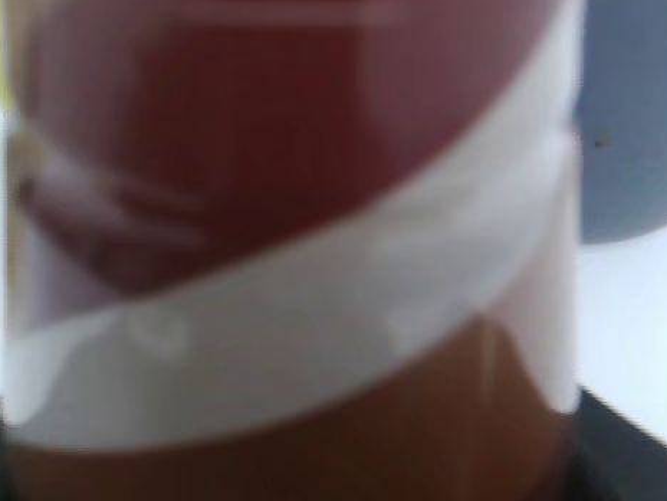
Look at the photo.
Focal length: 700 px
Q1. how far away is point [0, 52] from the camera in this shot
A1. The depth is 14.7 centimetres.

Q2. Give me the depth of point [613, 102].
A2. 14.0 centimetres or so.

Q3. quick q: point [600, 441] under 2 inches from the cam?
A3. no

